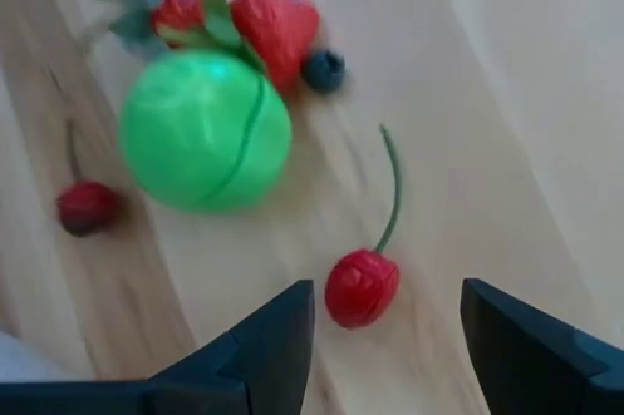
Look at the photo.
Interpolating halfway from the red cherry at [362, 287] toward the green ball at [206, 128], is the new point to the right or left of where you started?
Left
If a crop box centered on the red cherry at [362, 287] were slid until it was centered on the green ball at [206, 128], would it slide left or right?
Left
